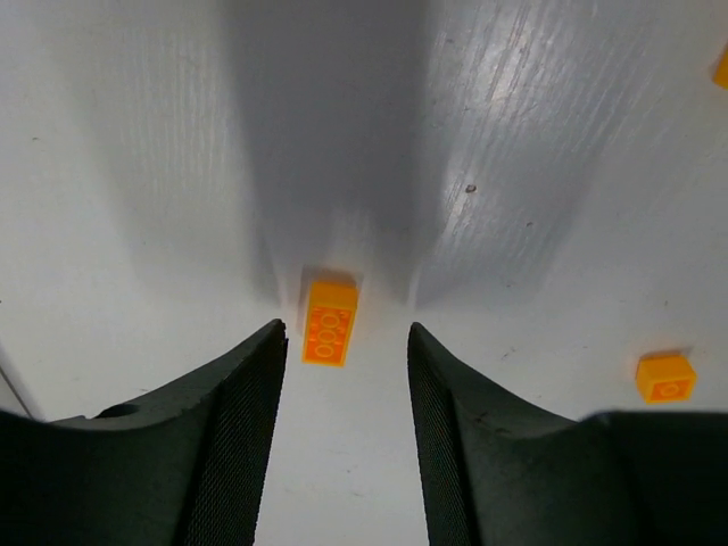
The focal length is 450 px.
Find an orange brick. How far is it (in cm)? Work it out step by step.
Location: (329, 322)
Edges: (307, 321), (353, 327)
Span in the image = √((353 - 307)² + (327 - 321)²) = 46 px
Physical span ≈ 1.6 cm
Depth = focal length × physical span / span in the image = 450 × 1.6 / 46 = 15.7 cm
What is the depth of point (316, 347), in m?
0.16
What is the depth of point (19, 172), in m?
0.13
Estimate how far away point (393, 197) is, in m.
0.13
